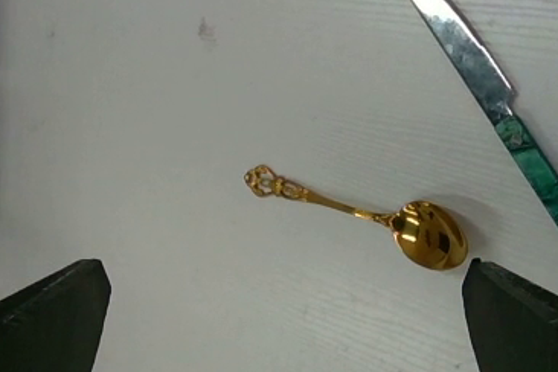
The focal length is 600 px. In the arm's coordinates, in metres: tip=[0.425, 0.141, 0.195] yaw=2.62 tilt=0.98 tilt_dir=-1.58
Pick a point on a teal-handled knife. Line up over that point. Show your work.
Teal-handled knife: at (464, 48)
Going straight down, the gripper lands at: (514, 215)
Offset right in the image ≈ -0.025 m
Offset up in the image ≈ 0.086 m
Image right, in the arm's axes = (cos(yaw), sin(yaw)) = (cos(2.62), sin(2.62)) = (-0.867, 0.498)
Image up, in the arm's axes = (-sin(yaw), cos(yaw)) = (-0.498, -0.867)
Move = offset right * image right + offset up * image up = -0.025 * (-0.867, 0.498) + 0.086 * (-0.498, -0.867) = (-0.021, -0.087) m
Goal = tip + move = (0.425, 0.141) + (-0.021, -0.087) = (0.404, 0.054) m
Length of the move = sqrt((-0.021)^2 + (-0.087)^2) = 0.089 m
Already lined up (within 0.02 m)? 0.089 >= 0.02, so no
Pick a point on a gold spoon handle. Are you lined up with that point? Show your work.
Gold spoon handle: at (261, 177)
Going straight down, the gripper lands at: (514, 215)
Offset right in the image ≈ -0.164 m
Offset up in the image ≈ 0.019 m
Image right, in the arm's axes = (cos(yaw), sin(yaw)) = (cos(2.62), sin(2.62)) = (-0.867, 0.498)
Image up, in the arm's axes = (-sin(yaw), cos(yaw)) = (-0.498, -0.867)
Move = offset right * image right + offset up * image up = -0.164 * (-0.867, 0.498) + 0.019 * (-0.498, -0.867) = (0.133, -0.098) m
Goal = tip + move = (0.425, 0.141) + (0.133, -0.098) = (0.558, 0.043) m
Length of the move = sqrt(0.133^2 + (-0.098)^2) = 0.165 m
Lined up (within 0.02 m)? 0.165 >= 0.02, so no
